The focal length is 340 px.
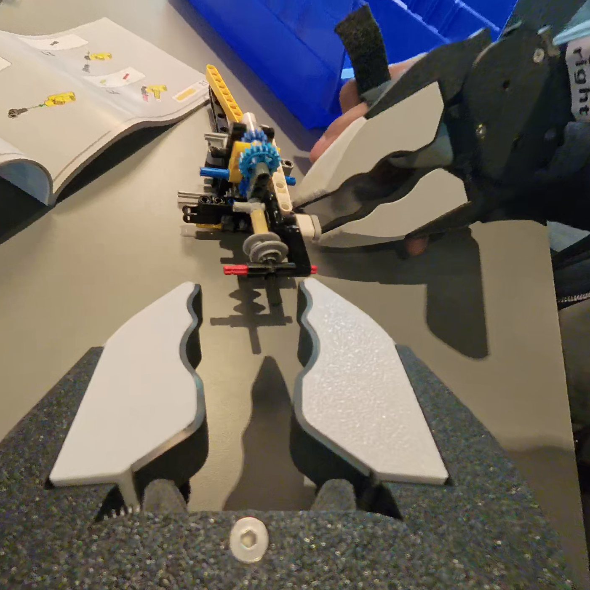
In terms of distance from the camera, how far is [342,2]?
0.754 ft

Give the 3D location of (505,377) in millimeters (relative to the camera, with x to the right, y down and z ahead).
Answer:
(129, 53, 230)

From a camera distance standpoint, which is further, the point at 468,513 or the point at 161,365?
the point at 161,365

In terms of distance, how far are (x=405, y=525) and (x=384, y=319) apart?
0.174 m

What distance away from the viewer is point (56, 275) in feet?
0.521

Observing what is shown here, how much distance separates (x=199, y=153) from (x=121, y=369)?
0.680ft

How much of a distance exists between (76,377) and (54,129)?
18.5 centimetres

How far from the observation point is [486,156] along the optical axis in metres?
0.205

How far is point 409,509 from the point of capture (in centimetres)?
5.8

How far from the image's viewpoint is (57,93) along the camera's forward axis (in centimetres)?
20.0

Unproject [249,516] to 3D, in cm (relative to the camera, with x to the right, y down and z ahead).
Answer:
(-0.7, 3.4, 5.1)

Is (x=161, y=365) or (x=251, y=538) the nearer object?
(x=251, y=538)

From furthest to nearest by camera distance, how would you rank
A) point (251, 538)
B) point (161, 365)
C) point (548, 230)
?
point (548, 230), point (161, 365), point (251, 538)

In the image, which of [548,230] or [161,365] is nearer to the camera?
[161,365]

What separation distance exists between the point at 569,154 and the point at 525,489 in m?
0.307

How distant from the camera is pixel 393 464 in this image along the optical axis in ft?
0.214

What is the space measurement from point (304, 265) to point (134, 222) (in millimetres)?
107

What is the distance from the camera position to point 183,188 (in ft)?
0.725

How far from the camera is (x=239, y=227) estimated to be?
0.207m

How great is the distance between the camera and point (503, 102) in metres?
0.199

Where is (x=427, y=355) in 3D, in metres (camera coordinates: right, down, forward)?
(0.078, 0.038, 0.218)

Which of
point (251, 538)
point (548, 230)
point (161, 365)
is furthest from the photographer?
point (548, 230)

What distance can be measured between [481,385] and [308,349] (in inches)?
6.40
